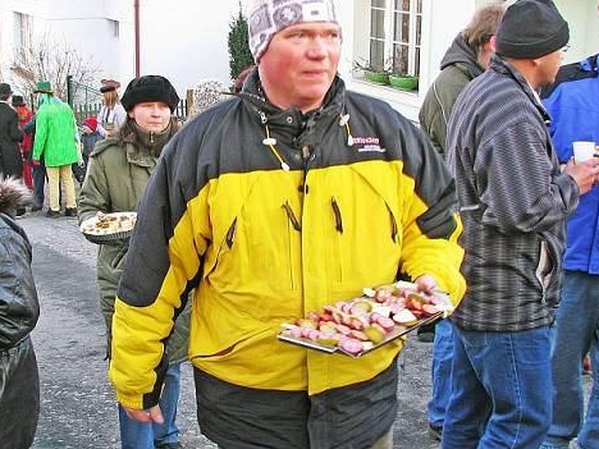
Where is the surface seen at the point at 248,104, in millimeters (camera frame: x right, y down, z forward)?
(-149, -354, 3070)

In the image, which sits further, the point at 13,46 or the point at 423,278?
the point at 13,46

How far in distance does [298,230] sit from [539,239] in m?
1.47

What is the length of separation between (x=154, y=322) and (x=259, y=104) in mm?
719

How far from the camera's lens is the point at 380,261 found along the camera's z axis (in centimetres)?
307

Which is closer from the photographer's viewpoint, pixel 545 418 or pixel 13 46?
pixel 545 418

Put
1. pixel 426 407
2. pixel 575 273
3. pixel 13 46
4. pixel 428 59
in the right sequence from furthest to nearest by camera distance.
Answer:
pixel 13 46 > pixel 428 59 > pixel 426 407 > pixel 575 273

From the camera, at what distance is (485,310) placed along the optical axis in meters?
4.03

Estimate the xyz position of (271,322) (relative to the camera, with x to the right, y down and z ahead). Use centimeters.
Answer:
(-8, 28, 298)

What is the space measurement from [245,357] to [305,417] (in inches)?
9.9

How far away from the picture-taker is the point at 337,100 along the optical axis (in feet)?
9.99

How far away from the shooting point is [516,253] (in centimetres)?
406

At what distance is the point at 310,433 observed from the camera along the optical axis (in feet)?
9.99

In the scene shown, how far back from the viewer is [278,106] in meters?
3.03

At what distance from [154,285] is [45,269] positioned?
7.43 m

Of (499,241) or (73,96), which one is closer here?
(499,241)

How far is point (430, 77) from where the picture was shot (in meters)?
16.6

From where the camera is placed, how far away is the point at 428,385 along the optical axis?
256 inches

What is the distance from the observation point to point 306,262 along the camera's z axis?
2.94m

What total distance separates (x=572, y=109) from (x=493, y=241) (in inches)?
36.0

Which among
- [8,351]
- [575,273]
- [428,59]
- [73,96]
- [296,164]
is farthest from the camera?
[73,96]

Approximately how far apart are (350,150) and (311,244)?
0.31 meters

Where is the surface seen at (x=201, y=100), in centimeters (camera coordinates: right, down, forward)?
(-202, -256, 2148)
